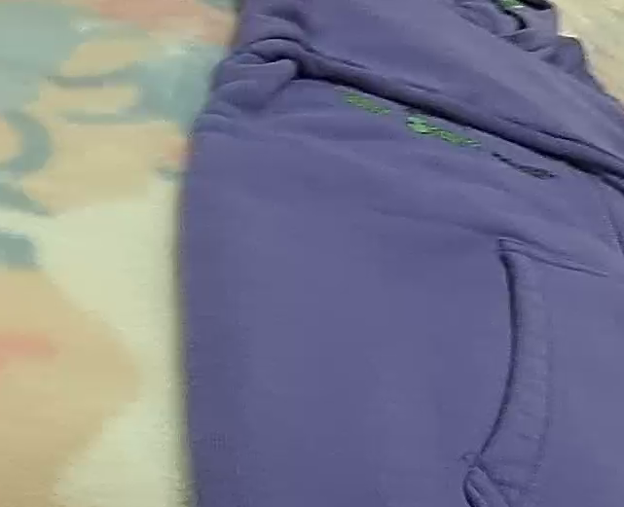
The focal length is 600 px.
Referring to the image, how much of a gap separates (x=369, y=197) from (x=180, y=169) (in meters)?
0.07

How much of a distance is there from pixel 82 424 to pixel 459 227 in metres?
0.17

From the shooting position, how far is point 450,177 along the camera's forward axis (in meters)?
0.27

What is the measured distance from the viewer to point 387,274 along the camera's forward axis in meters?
0.19

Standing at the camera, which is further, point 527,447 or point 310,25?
point 310,25

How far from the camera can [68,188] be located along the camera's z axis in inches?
7.06

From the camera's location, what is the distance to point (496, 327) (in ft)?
0.62

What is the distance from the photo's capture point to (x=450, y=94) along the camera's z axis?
0.34 m

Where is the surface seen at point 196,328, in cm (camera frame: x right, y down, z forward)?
(-2.8, 1.8, 14.2)

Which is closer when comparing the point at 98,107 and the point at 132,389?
the point at 132,389

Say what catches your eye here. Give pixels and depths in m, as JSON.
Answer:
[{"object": "purple hoodie", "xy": [410, 338], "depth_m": 0.167}]

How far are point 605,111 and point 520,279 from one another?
0.32 metres

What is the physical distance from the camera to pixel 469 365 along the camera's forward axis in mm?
166

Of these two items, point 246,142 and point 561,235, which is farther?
point 561,235

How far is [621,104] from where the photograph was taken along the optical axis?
59.8 centimetres

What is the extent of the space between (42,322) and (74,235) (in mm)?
37

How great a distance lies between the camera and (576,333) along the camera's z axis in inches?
8.18

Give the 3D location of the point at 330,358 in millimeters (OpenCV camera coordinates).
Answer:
(5, 26, 148)
